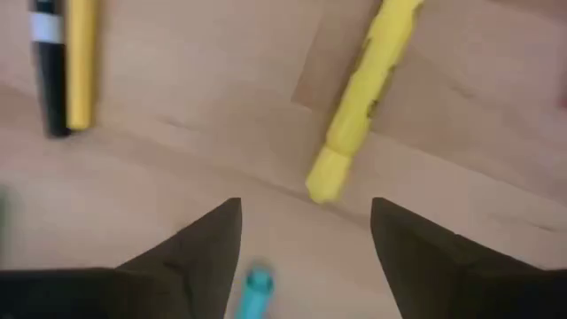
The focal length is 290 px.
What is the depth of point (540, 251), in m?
0.169
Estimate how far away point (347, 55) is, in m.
0.142
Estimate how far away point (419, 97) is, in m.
0.147
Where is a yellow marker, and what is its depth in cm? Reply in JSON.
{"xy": [81, 115], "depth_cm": 14.7}
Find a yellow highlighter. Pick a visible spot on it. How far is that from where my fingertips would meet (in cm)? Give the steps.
Where the fingertips would meet: at (309, 210), depth ≈ 10.9 cm
Yellow highlighter: at (392, 23), depth ≈ 12.5 cm
Ahead = object depth − fingertip depth = 12.5 − 10.9 = 1.6 cm
Right of the fingertips ≈ 3.8 cm
Down from the fingertips ≈ -7.9 cm
Distance = √(ahead² + right² + down²) = √(1.6² + 3.8² + (-7.9)²) = 8.9 cm
